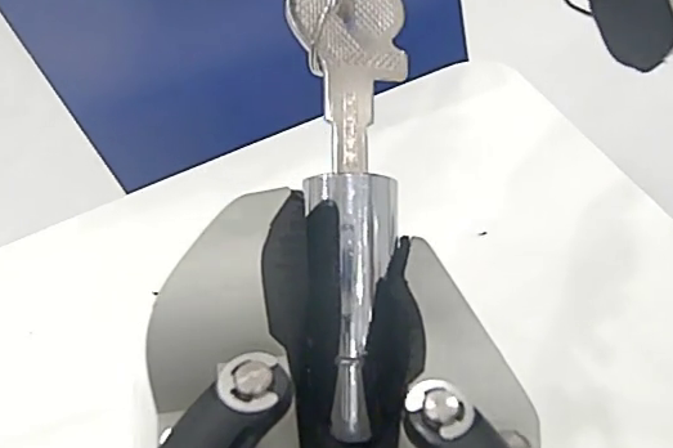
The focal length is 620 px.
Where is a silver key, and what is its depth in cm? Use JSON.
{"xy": [341, 5], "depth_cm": 13.0}
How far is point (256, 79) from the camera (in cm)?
62.2
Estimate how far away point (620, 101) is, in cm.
144.3
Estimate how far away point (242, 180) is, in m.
0.555
